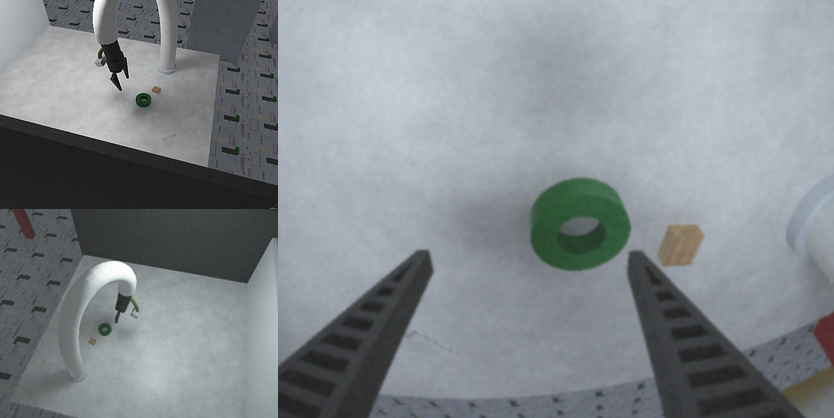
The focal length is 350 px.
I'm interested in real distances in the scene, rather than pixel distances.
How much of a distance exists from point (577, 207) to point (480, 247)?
0.082 m

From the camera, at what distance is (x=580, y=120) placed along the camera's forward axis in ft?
0.643

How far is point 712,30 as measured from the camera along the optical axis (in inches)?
6.61

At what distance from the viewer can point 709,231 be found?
26.2 centimetres

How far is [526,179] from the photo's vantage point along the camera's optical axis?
0.217 metres

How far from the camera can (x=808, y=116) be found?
0.681 feet

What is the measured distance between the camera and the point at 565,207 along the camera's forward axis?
209mm

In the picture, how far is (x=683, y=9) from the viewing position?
0.160 meters

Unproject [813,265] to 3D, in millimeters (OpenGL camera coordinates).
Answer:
(288, -77, -322)

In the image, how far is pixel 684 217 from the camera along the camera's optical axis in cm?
24.9

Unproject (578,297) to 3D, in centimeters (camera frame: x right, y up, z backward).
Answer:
(1.9, -7.6, -29.3)

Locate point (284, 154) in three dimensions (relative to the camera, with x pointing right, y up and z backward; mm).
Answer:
(-189, 29, -191)

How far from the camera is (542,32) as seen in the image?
16.4cm
